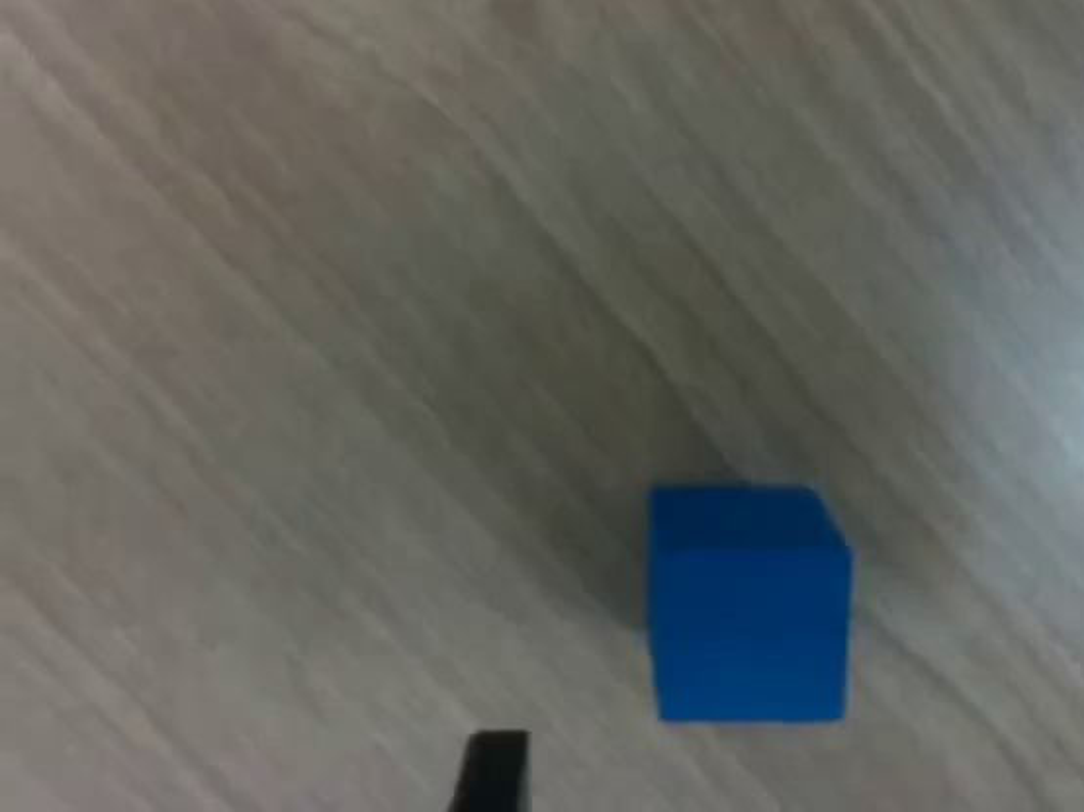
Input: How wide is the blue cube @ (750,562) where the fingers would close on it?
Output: Roughly 2.7 centimeters.
